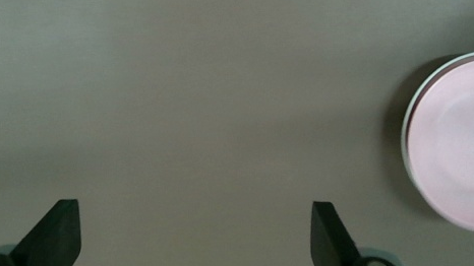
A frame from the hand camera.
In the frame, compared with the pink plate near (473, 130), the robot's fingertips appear lower.
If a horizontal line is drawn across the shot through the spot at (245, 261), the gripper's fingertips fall above it.
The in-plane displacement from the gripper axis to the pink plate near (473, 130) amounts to 12.2 inches right and 1.1 inches down.
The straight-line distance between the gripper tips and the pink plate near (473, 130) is 17.0 inches.
